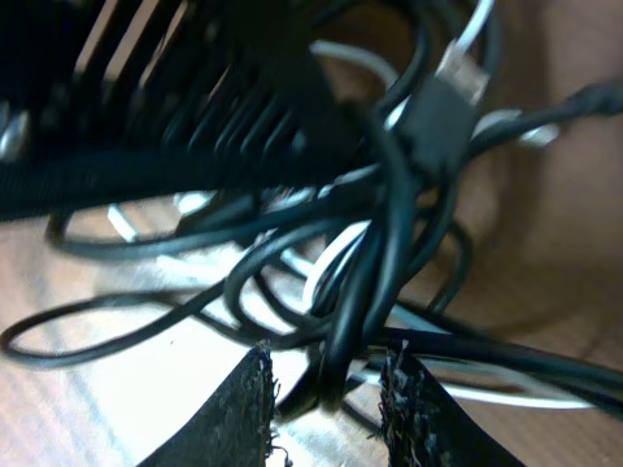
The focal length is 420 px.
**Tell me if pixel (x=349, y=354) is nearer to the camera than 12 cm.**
Yes

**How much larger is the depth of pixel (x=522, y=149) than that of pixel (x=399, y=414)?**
6.9 cm

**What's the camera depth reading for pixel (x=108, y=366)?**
17.8 cm

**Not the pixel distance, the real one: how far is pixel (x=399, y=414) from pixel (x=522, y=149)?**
10.6 cm

